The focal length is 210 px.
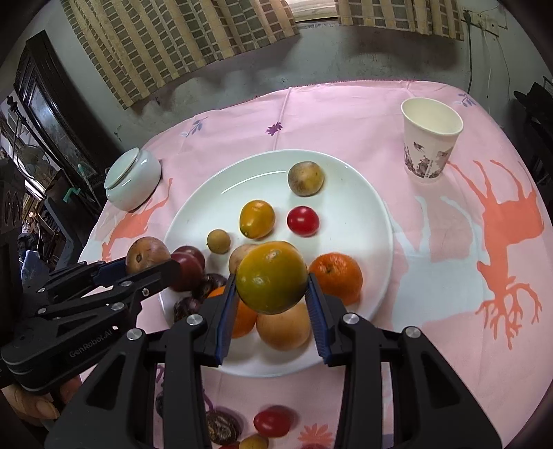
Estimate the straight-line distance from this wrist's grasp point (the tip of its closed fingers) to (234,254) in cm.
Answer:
7.7

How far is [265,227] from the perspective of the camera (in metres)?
0.22

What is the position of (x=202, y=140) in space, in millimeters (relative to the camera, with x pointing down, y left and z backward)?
(-177, 147, -398)

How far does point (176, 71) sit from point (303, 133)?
81.3 cm

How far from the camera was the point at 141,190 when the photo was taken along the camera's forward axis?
13.93 inches

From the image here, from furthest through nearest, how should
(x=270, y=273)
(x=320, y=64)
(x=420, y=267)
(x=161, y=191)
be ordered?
1. (x=320, y=64)
2. (x=161, y=191)
3. (x=420, y=267)
4. (x=270, y=273)

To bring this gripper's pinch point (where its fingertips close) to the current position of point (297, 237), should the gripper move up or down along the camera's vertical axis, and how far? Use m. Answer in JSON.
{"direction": "up", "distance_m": 0.024}

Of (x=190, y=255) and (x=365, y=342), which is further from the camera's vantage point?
(x=190, y=255)

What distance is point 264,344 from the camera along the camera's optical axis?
0.564 ft

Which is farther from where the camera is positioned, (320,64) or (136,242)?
(320,64)

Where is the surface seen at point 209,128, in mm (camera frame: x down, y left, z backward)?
(-214, 142, -419)

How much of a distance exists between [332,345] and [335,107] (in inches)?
14.29

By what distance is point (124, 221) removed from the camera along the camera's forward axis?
367mm

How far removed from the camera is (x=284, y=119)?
339mm

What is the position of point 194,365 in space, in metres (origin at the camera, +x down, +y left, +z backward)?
(0.045, 0.026, -0.055)

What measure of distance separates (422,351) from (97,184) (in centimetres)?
175.0

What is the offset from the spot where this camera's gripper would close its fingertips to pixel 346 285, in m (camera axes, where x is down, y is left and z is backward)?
(0.008, -0.053, -0.019)

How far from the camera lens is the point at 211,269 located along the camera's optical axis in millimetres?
236

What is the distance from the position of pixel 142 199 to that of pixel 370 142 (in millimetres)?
415

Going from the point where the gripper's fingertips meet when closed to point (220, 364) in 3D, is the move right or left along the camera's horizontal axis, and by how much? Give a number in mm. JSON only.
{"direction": "left", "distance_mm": 21}

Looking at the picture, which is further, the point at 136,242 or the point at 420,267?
the point at 420,267

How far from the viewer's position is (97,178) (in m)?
1.09

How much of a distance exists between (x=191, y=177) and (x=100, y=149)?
1229 millimetres

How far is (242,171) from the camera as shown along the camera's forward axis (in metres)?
0.28

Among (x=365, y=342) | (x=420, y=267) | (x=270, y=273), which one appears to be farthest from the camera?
(x=420, y=267)

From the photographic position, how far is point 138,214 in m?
0.36

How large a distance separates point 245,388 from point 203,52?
0.93 metres
